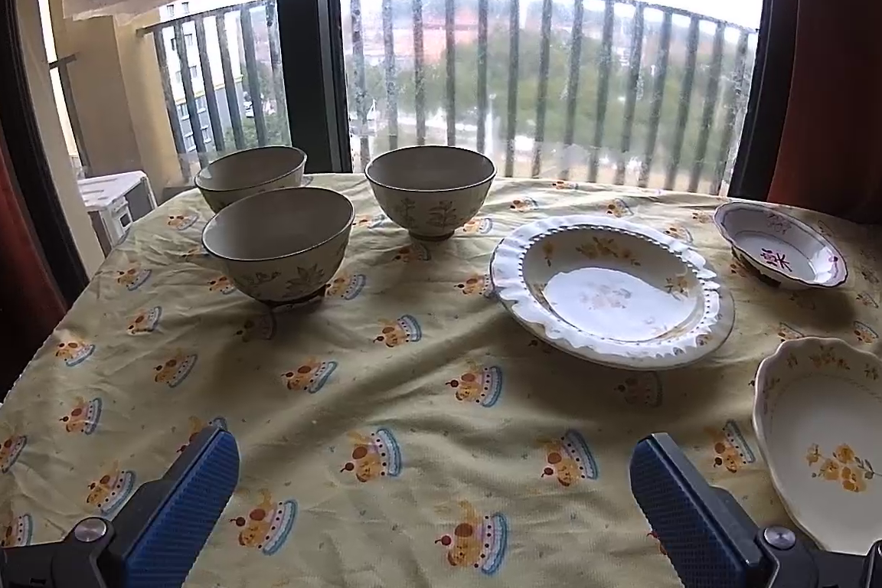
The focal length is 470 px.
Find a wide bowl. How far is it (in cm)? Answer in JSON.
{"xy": [446, 197], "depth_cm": 40.4}
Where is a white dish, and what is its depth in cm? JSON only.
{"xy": [773, 242], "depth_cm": 45.9}
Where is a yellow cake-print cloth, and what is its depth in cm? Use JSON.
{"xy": [429, 563], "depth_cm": 21.2}
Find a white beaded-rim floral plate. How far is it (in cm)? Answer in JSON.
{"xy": [608, 290], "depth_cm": 38.8}
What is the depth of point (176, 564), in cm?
7.4
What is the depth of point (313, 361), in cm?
32.9
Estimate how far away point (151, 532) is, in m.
0.067
